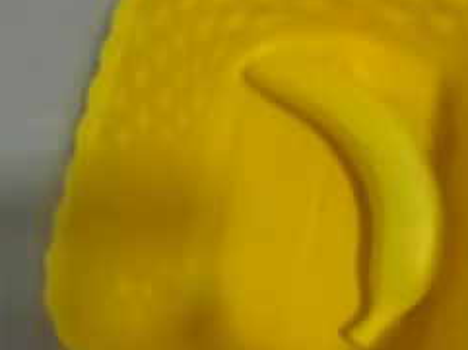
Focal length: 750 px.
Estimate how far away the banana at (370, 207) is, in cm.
40.8
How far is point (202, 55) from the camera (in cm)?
37.9
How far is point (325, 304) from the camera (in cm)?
39.7
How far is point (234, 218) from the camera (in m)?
0.40
